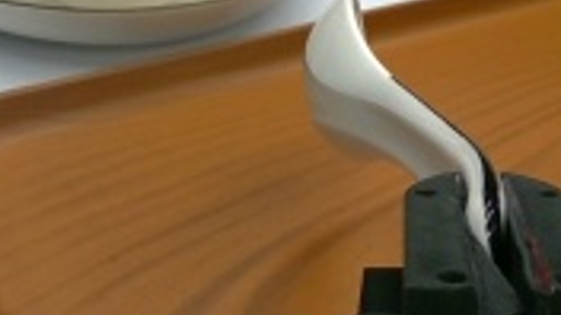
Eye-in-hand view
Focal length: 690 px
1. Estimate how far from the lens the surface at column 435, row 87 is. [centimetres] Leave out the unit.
28.0
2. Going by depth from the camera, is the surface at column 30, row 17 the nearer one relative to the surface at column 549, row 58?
Yes.
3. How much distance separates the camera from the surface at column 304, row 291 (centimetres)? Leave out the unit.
19.7
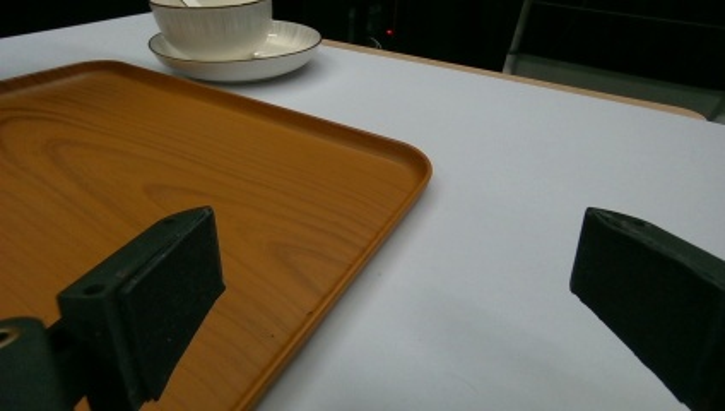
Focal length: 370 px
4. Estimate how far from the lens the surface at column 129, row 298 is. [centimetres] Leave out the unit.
6.0
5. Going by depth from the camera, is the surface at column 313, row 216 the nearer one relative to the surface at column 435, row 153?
Yes.
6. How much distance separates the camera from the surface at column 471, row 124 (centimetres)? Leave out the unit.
31.9
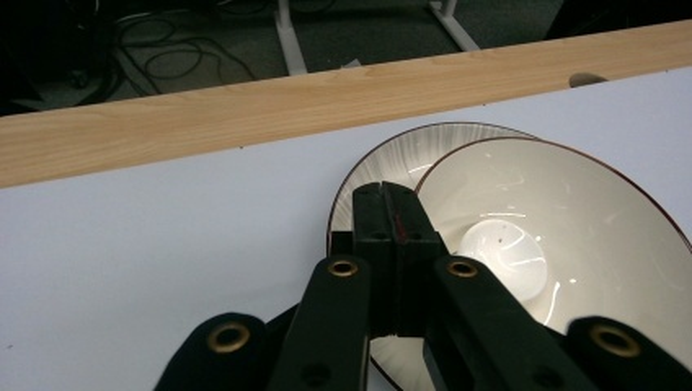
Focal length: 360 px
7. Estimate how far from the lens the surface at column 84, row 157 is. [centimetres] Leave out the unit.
26.8
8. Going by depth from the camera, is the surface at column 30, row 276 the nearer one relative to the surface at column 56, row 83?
Yes.
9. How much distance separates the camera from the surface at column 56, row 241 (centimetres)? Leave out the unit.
20.3
